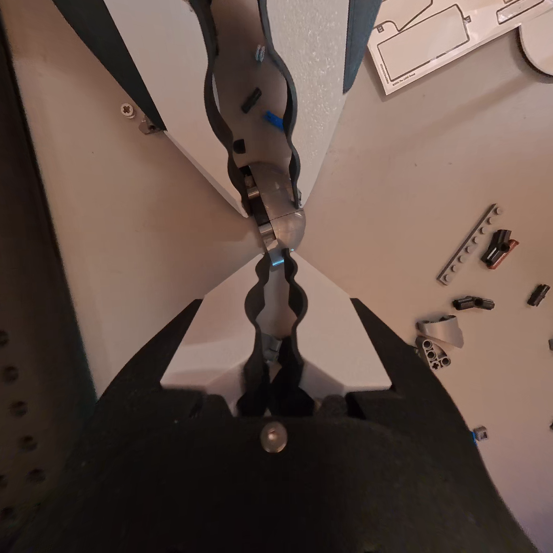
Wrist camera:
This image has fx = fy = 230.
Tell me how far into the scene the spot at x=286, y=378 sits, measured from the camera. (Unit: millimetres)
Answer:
164
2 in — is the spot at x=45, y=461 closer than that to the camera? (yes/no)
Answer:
No
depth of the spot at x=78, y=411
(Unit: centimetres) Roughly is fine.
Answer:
15
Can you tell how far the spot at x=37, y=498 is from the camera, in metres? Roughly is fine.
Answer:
0.14
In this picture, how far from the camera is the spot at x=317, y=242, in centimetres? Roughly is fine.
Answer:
16
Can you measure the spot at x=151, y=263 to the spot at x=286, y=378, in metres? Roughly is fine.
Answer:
0.12
